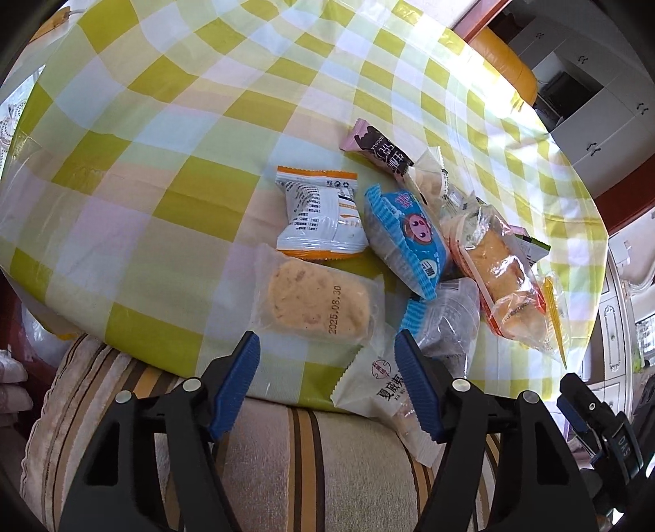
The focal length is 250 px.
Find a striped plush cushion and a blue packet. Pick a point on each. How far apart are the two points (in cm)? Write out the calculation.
Striped plush cushion: at (294, 470), depth ≈ 8.5 cm
Blue packet: at (401, 233), depth ≈ 13.7 cm
Difference in the image plane ≈ 12.2 cm
Depth difference = 13.7 - 8.5 = 5.2 cm
Straight-line distance = sqrt(difference in the image plane^2 + depth difference^2) = sqrt(12.2^2 + 5.2^2) = 13.3 cm
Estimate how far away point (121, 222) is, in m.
0.114
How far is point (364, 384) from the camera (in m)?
0.134
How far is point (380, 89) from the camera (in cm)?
30.0
